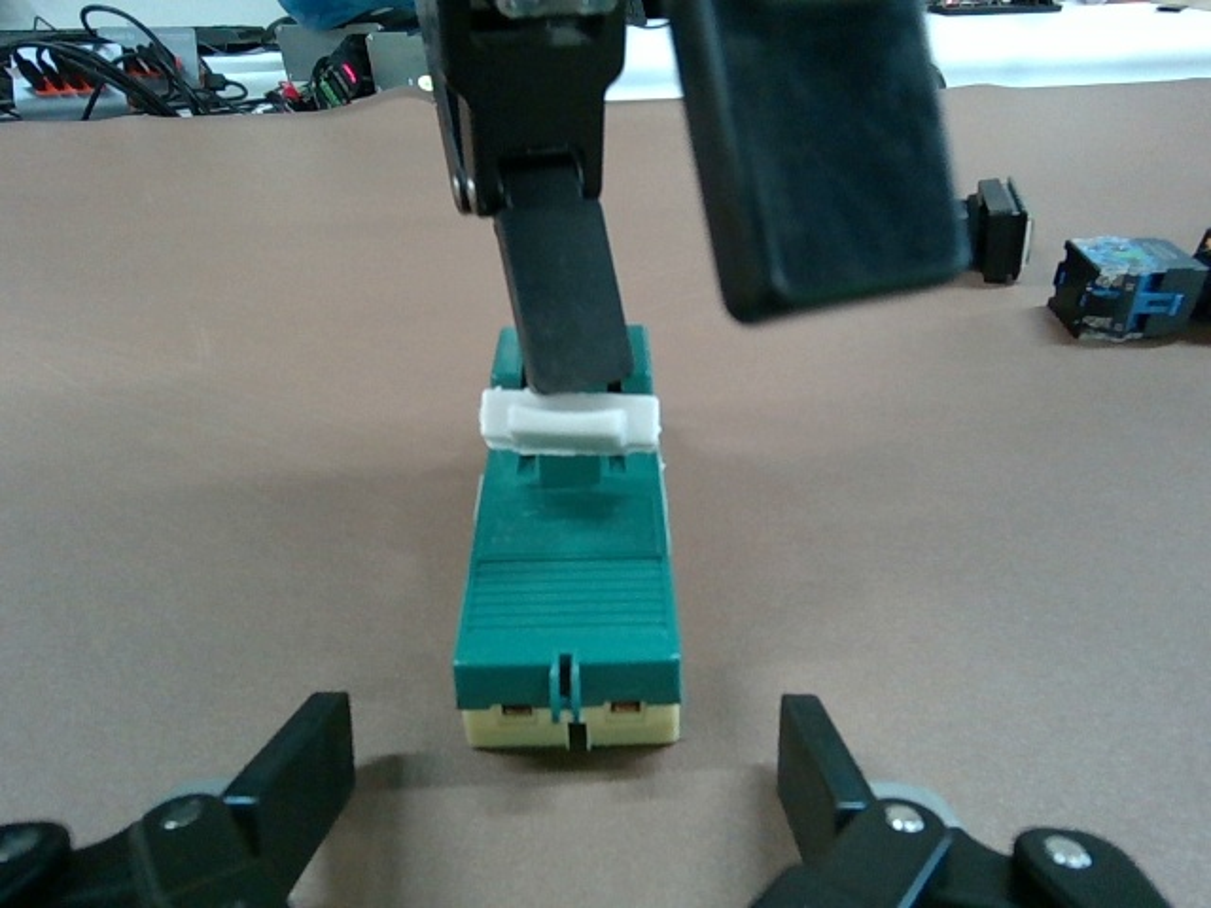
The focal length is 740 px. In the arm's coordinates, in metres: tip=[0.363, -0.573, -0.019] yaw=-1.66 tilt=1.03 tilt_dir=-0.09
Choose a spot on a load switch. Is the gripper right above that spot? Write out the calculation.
Load switch: pixel (566, 585)
Where the gripper would land: (565, 739)
Gap right in the picture ≈ 0.002 m
Gap up in the picture ≈ 0.010 m
Picture right, in the arm's axes = (cos(yaw), sin(yaw)) = (cos(-1.66), sin(-1.66)) = (-0.089, -0.996)
Picture up, in the arm's axes = (-sin(yaw), cos(yaw)) = (0.996, -0.089)
Move = gap right × picture right + gap up × picture up = 0.002 × (-0.089, -0.996) + 0.010 × (0.996, -0.089) = (0.010, -0.003) m
Target = tip + move = (0.363, -0.573) + (0.010, -0.003) = (0.373, -0.576) m
Distance to move = √(0.010² + (-0.003)²) = 0.010 m
Lined up (within 0.02 m)? 0.010 < 0.02, so yes
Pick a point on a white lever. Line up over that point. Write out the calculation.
White lever: pixel (566, 420)
Where the gripper would land: (565, 739)
Gap right in the picture ≈ 0.003 m
Gap up in the picture ≈ 0.035 m
Picture right, in the arm's axes = (cos(yaw), sin(yaw)) = (cos(-1.66), sin(-1.66)) = (-0.089, -0.996)
Picture up, in the arm's axes = (-sin(yaw), cos(yaw)) = (0.996, -0.089)
Move = gap right × picture right + gap up × picture up = 0.003 × (-0.089, -0.996) + 0.035 × (0.996, -0.089) = (0.035, -0.006) m
Target = tip + move = (0.363, -0.573) + (0.035, -0.006) = (0.398, -0.579) m
Distance to move = √(0.035² + (-0.006)²) = 0.036 m
Already lined up (within 0.02 m)? 0.036 ≥ 0.02, so no
